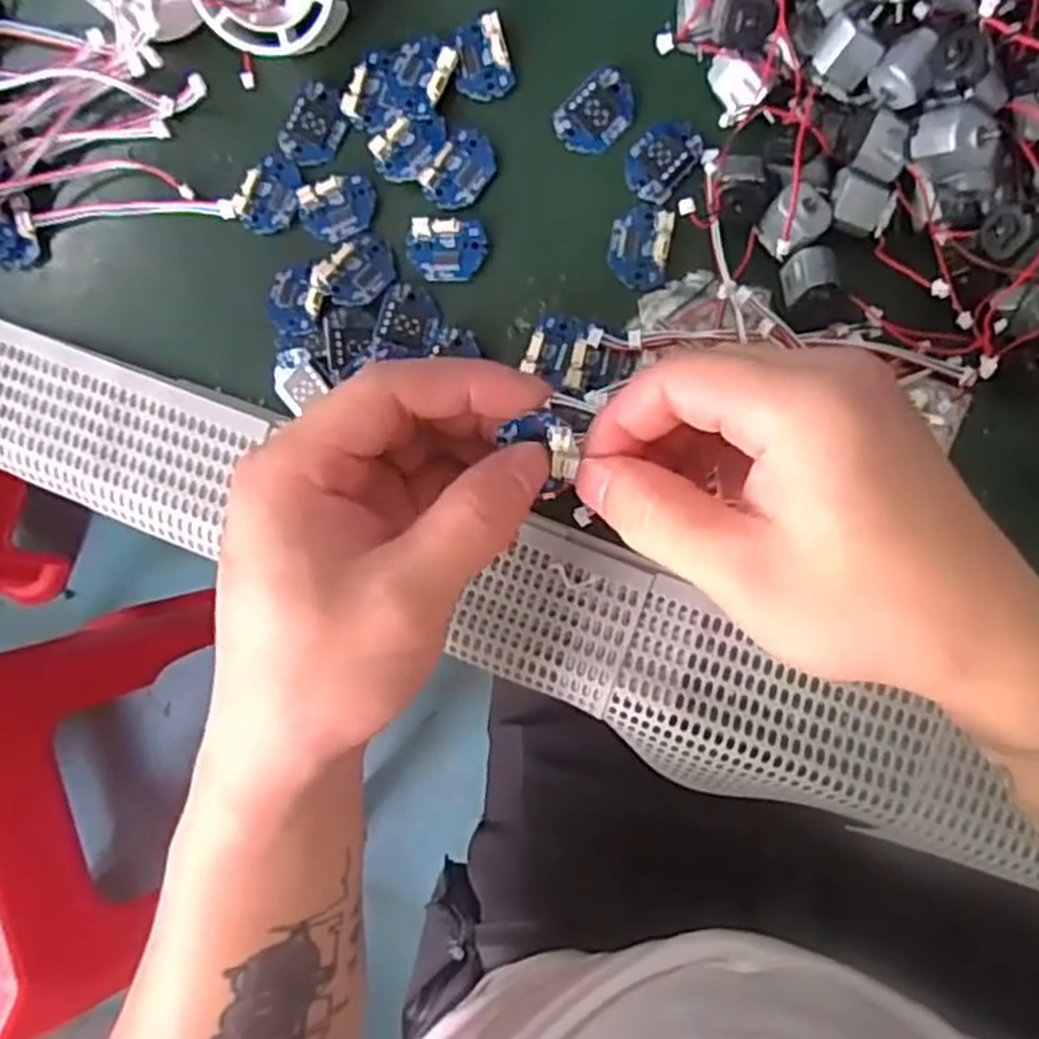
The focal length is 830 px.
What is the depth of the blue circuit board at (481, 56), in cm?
31.3
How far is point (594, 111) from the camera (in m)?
0.306
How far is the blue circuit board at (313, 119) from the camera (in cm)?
32.4
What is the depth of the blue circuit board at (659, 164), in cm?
30.5
